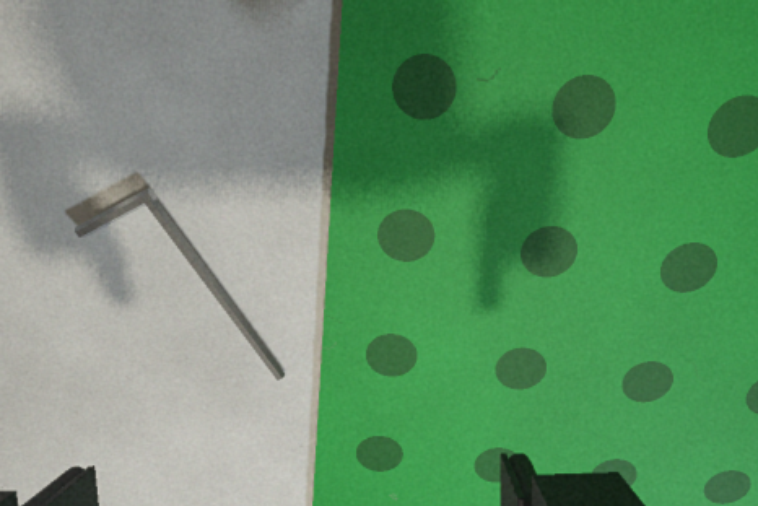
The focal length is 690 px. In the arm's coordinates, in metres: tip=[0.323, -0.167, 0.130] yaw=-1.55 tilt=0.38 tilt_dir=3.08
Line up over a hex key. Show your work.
Hex key: at (191, 257)
Going straight down, the gripper lands at: (331, 350)
Gap right in the picture ≈ -0.034 m
Gap up in the picture ≈ 0.030 m
Picture right, in the arm's axes = (cos(yaw), sin(yaw)) = (cos(-1.55), sin(-1.55)) = (0.021, -1.000)
Picture up, in the arm's axes = (-sin(yaw), cos(yaw)) = (1.000, 0.021)
Move = gap right × picture right + gap up × picture up = -0.034 × (0.021, -1.000) + 0.030 × (1.000, 0.021) = (0.029, 0.035) m
Goal = tip + move = (0.323, -0.167) + (0.029, 0.035) = (0.352, -0.132) m
Distance to move = √(0.029² + 0.035²) = 0.045 m
Lined up before moving (within 0.02 m)? 0.045 ≥ 0.02, so no
